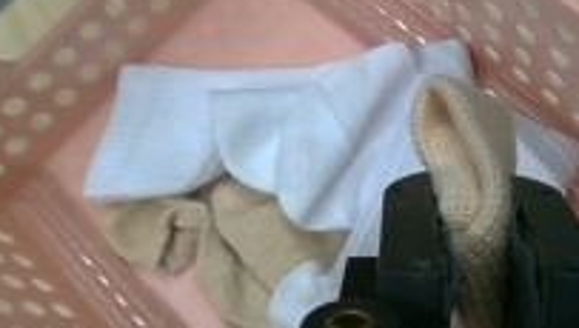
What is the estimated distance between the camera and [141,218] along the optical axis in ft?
0.922

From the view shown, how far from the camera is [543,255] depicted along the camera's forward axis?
7.4 centimetres

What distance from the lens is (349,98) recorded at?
24.0 cm

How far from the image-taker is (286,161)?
0.232 m

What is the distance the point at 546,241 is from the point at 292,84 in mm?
211

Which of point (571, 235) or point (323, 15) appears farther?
point (323, 15)

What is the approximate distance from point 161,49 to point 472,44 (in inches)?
5.92

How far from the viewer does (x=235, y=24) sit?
12.27 inches

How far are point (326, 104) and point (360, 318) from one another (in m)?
0.173

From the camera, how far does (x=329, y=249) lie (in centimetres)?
23.7

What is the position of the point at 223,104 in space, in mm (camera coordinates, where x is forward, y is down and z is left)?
(248, -23, 24)

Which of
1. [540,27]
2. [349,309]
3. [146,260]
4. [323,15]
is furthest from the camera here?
[323,15]

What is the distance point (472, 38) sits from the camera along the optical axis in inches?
9.73

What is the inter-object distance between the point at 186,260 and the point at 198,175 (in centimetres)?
4.0

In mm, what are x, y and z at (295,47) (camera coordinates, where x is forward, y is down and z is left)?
(298, -55, -4)

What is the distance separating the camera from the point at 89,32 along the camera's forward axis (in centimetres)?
28.9

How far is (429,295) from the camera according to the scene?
7.5 centimetres

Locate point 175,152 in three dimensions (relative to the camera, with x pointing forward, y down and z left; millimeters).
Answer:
(276, -5, 46)

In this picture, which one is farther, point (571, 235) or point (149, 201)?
point (149, 201)

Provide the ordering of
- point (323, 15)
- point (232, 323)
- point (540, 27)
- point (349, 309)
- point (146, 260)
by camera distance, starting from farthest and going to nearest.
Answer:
point (323, 15)
point (146, 260)
point (232, 323)
point (540, 27)
point (349, 309)

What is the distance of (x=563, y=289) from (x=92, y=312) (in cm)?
24.5

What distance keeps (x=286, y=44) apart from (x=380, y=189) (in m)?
0.101
